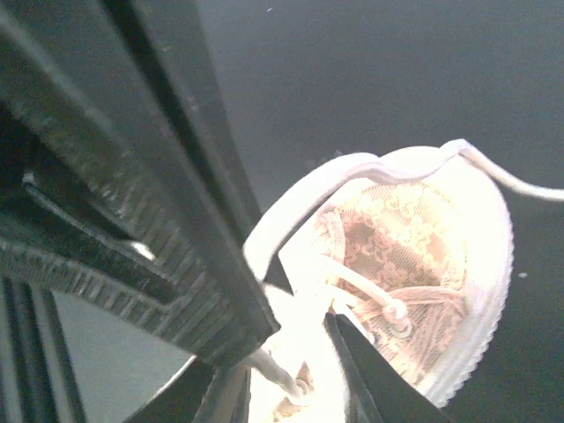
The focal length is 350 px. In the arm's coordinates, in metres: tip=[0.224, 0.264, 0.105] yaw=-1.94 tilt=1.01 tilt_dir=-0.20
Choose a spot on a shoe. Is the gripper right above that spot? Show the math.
Shoe: at (400, 246)
Where the gripper would land: (288, 332)
Error right in the picture ≈ 0.039 m
Error up in the picture ≈ 0.049 m
Picture right, in the arm's axes = (cos(yaw), sin(yaw)) = (cos(-1.94), sin(-1.94)) = (-0.361, -0.933)
Picture up, in the arm's axes = (-sin(yaw), cos(yaw)) = (0.933, -0.361)
Move = error right · picture right + error up · picture up = 0.039 · (-0.361, -0.933) + 0.049 · (0.933, -0.361) = (0.032, -0.054) m
Goal = tip + move = (0.224, 0.264) + (0.032, -0.054) = (0.256, 0.210) m
Length of the move = √(0.032² + (-0.054)²) = 0.063 m
Lined up (within 0.02 m)? 0.063 ≥ 0.02, so no
